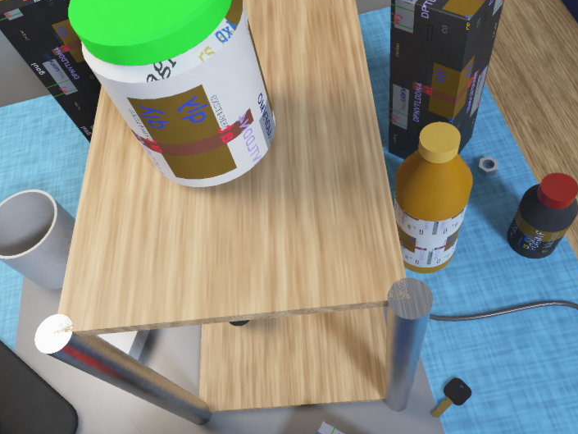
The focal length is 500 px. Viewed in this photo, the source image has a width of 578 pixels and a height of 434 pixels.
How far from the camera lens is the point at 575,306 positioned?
0.484 meters

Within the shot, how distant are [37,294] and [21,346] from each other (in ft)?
0.208

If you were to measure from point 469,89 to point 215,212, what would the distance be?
0.321m

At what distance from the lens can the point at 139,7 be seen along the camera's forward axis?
0.218 meters

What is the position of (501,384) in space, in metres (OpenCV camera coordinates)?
(0.194, 0.153, 0.464)

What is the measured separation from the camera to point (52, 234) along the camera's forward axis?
52.9 cm

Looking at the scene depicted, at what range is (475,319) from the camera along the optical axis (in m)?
0.494

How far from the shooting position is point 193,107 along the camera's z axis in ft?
0.788

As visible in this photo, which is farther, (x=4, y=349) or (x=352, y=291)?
(x=4, y=349)

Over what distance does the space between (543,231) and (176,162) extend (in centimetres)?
35.9

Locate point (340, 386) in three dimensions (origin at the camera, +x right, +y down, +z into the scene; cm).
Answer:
(4.9, 16.1, 47.5)

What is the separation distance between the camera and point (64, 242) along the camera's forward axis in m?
0.550

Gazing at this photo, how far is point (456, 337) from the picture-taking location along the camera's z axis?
491mm

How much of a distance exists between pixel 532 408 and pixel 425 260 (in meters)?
0.159

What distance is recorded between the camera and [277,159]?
304 millimetres

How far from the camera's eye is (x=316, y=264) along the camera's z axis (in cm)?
26.5

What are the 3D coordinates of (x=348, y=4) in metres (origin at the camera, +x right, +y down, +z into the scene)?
(0.043, -0.153, 0.364)

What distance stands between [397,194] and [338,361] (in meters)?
0.173

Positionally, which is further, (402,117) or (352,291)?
(402,117)

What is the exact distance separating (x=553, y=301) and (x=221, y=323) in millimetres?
329
